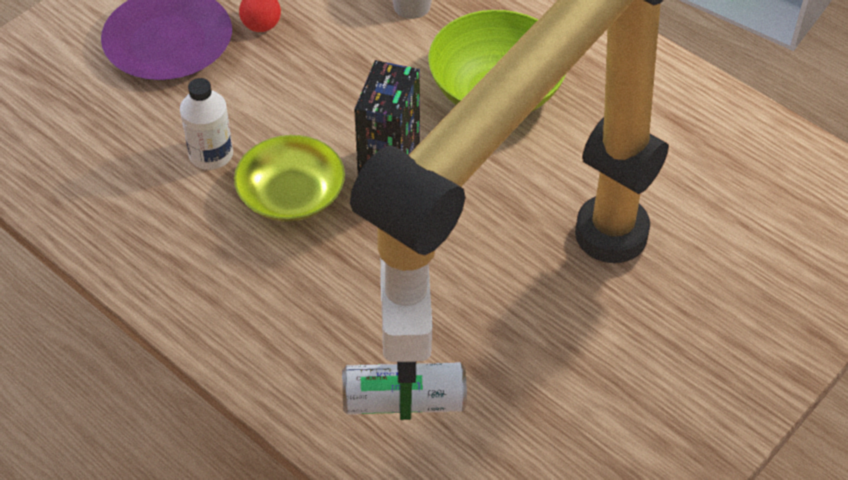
How distant is pixel (x=417, y=121) from the can at (x=384, y=388) in meters? Answer in JSON.
Answer:
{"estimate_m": 0.50}
How long would a straight line from the box at (x=387, y=111) to the plate at (x=166, y=37) be in meters? Answer in JSON.
Answer:
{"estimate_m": 0.48}
Please give distance of the bottle at (x=206, y=126) from pixel (x=190, y=61). I need it in meters. Answer in JSON.
Answer:
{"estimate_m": 0.22}
What depth would a depth sensor at the camera report for the can at (x=384, y=388) in meters? Answer in JSON.
Answer:
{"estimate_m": 1.54}
Q: distance between pixel (x=319, y=200) and pixel (x=510, y=117) in meters? Answer in JSON.
Answer:
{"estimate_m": 0.62}
In terms of distance to the camera, which is greater: the box at (x=387, y=111) or the plate at (x=166, y=37)? Answer in JSON.
Answer:
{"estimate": "plate"}
Along the viewing direction, how far away is the bottle at (x=206, y=126) in meters? Answer in JSON.
Answer:
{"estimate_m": 1.90}
